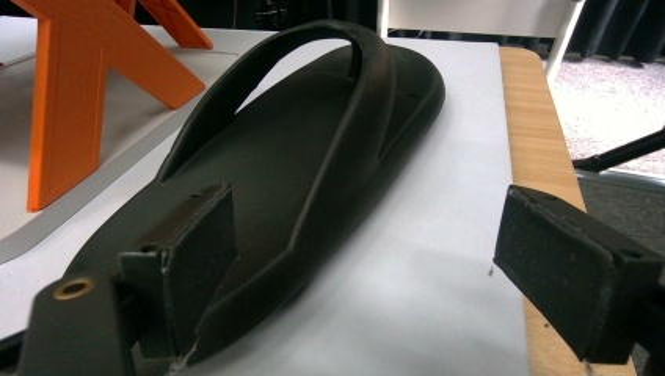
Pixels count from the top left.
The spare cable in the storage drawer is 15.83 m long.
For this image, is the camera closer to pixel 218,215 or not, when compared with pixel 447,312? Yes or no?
Yes.

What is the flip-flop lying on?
A white surface

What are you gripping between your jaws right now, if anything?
Nothing is gripped, as the jaws are wide open.

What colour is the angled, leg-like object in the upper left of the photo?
Orange

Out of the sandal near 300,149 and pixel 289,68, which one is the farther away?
Pixel 289,68.

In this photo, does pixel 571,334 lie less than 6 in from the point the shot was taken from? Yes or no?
Yes.

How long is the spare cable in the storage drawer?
15.83 m

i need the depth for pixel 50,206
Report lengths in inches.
About 6.7 in.

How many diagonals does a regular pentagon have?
A regular pentagon has five diagonals.

